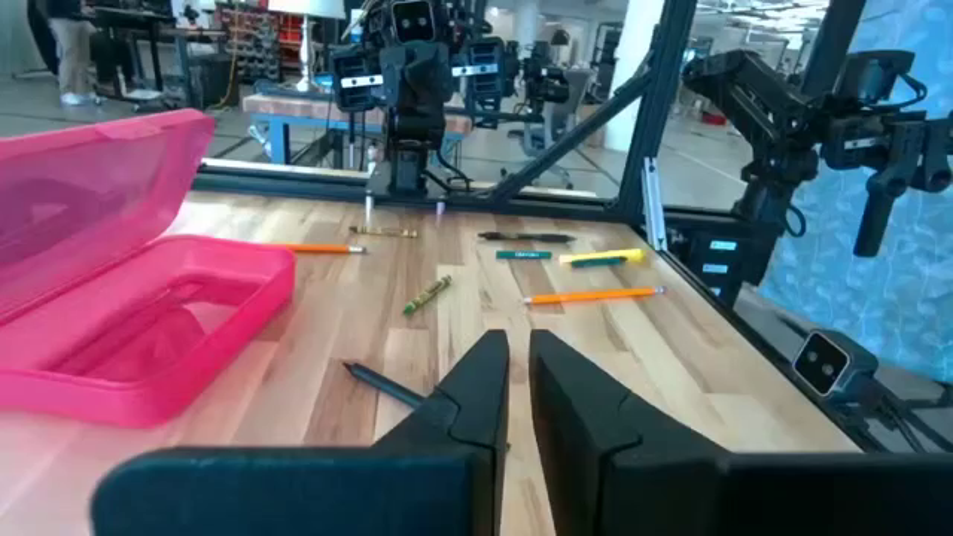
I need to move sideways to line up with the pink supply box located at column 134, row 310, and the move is 30.7 cm left.
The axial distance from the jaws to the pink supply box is 27.6 cm.
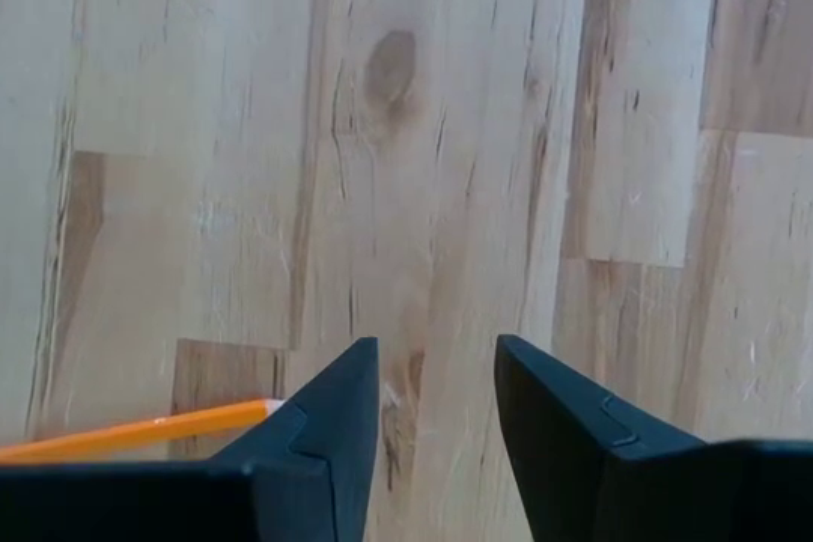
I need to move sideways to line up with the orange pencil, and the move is 11.6 cm left.
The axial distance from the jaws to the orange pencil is 4.4 cm.
